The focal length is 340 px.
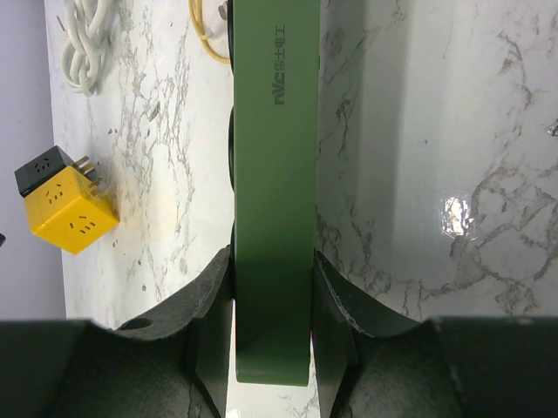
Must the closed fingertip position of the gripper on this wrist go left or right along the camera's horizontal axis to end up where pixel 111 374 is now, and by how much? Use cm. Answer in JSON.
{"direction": "left", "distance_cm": 1.9}

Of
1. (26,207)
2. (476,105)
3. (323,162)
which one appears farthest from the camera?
(26,207)

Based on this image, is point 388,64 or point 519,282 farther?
point 388,64

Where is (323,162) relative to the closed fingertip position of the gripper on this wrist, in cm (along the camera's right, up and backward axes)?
(2.3, 4.3, -0.8)

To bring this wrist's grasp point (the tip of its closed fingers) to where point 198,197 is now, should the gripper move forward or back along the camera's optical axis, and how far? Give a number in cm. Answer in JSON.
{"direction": "forward", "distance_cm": 9.5}

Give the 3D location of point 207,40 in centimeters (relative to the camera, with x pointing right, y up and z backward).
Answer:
(-4.6, 11.2, -22.4)

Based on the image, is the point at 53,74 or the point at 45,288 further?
the point at 45,288

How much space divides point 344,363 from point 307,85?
83mm

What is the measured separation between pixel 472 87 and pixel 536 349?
0.10 m

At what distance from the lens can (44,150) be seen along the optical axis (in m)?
0.67

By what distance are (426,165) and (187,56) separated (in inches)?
7.74

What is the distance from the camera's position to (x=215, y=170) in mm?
225

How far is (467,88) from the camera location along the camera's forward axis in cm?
11.0

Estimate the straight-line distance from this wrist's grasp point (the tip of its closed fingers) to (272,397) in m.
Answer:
0.10

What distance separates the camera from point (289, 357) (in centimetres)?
12.8

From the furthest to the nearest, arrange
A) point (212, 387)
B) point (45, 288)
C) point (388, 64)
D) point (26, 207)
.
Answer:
point (45, 288) → point (26, 207) → point (388, 64) → point (212, 387)

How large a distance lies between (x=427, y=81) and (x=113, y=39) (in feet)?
1.18

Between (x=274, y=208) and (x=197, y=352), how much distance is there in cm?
5.8

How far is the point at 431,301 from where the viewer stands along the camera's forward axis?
0.404 ft

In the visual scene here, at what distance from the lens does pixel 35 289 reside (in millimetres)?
661

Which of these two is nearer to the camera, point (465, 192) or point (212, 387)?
point (212, 387)

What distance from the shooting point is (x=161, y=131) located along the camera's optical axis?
284mm

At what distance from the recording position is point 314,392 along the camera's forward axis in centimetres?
16.9

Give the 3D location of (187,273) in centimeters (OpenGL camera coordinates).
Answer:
(-6.9, -4.9, -26.2)

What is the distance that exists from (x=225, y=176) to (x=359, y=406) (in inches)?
6.65

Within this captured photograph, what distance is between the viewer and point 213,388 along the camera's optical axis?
90mm

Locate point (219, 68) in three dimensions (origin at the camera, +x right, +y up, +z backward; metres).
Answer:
(-0.037, 0.090, -0.216)
